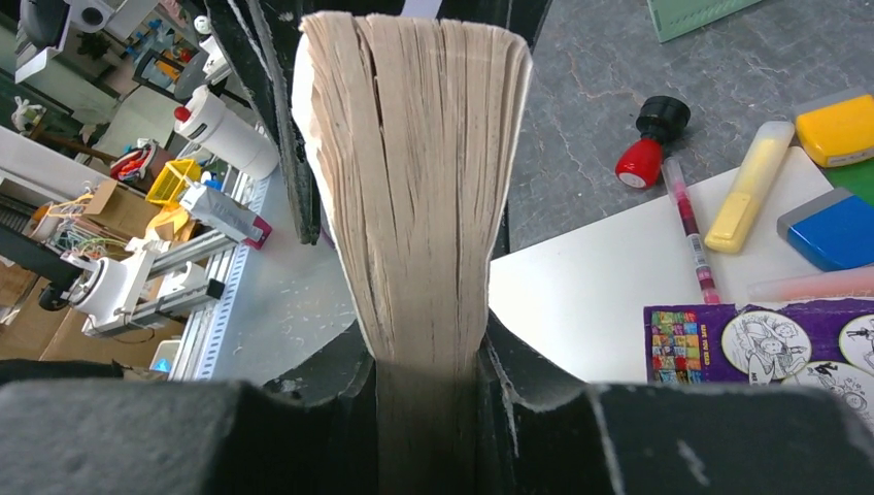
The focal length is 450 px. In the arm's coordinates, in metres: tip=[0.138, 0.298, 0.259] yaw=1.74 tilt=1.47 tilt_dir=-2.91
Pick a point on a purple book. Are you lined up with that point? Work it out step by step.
Purple book: at (799, 344)
Where the gripper would land, going straight down: (430, 299)
Gap right in the image ~ 0.122 m
Gap up in the image ~ 0.025 m, after correcting for the viewing angle (in raw pixels, the point is below the landing spot)
Image right, in the arm's axes = (cos(yaw), sin(yaw)) = (cos(1.74), sin(1.74)) = (-0.168, 0.986)
Image up, in the arm's axes = (-sin(yaw), cos(yaw)) = (-0.986, -0.168)
Move = gap right * image right + gap up * image up = 0.122 * (-0.168, 0.986) + 0.025 * (-0.986, -0.168) = (-0.045, 0.116) m
Target = tip + move = (0.138, 0.298) + (-0.045, 0.116) = (0.093, 0.414) m
Length of the move = sqrt((-0.045)**2 + 0.116**2) = 0.124 m
Lined up (within 0.02 m)? 0.124 >= 0.02, so no
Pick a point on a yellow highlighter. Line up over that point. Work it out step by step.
Yellow highlighter: at (757, 172)
Where the gripper would land, going straight down: (430, 299)
Gap right in the image ~ 0.146 m
Gap up in the image ~ 0.163 m
Image right, in the arm's axes = (cos(yaw), sin(yaw)) = (cos(1.74), sin(1.74)) = (-0.168, 0.986)
Image up, in the arm's axes = (-sin(yaw), cos(yaw)) = (-0.986, -0.168)
Move = gap right * image right + gap up * image up = 0.146 * (-0.168, 0.986) + 0.163 * (-0.986, -0.168) = (-0.185, 0.117) m
Target = tip + move = (0.138, 0.298) + (-0.185, 0.117) = (-0.047, 0.415) m
Length of the move = sqrt((-0.185)**2 + 0.117**2) = 0.219 m
Lined up already (within 0.02 m)? 0.219 >= 0.02, so no
